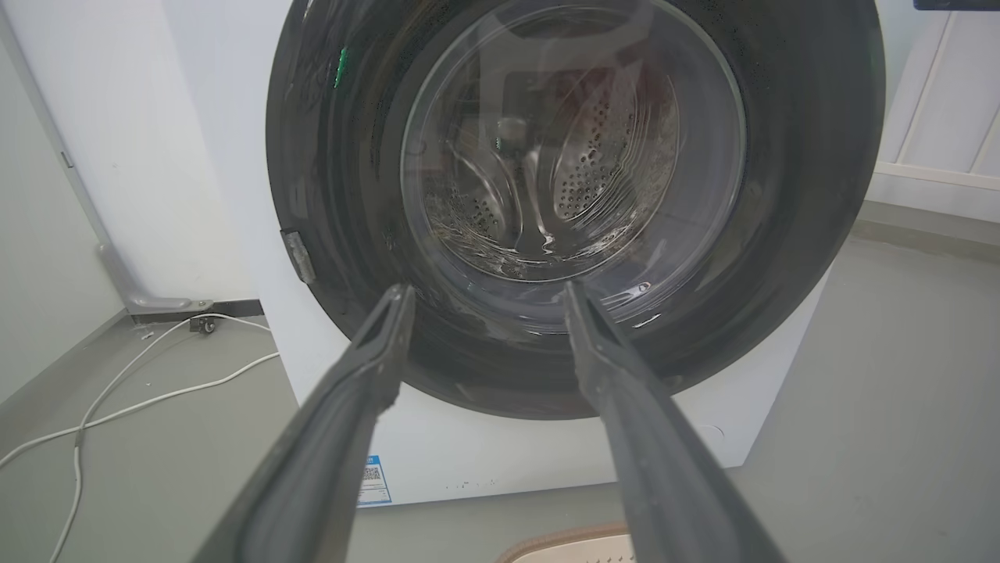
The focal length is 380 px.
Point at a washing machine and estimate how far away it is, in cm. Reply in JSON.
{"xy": [477, 149], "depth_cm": 36.5}
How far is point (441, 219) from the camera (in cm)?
37.9
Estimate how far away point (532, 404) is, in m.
0.413
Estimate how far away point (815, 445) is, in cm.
63.5
